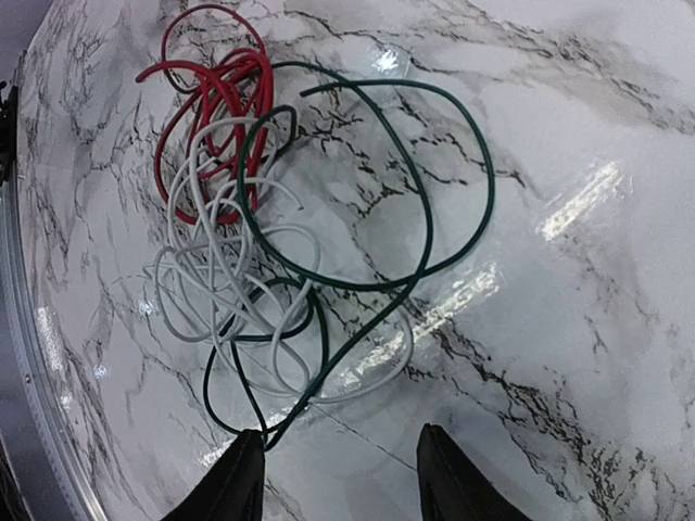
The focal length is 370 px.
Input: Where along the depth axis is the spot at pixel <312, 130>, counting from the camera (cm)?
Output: 12.9 centimetres
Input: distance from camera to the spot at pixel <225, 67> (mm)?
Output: 140 millimetres
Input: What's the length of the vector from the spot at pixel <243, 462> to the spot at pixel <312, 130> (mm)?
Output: 108 millimetres
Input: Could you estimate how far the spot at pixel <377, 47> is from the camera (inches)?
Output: 4.6 inches
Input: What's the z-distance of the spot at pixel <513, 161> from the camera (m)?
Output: 0.097 metres
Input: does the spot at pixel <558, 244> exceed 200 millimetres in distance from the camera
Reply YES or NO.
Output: NO
